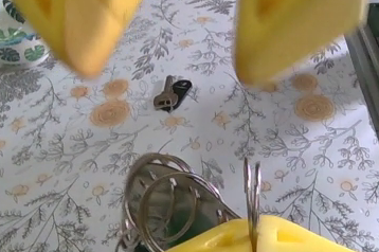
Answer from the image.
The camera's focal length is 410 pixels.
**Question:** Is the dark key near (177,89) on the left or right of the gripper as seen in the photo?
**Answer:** left

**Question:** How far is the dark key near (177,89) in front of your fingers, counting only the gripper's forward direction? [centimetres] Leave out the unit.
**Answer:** 31.8

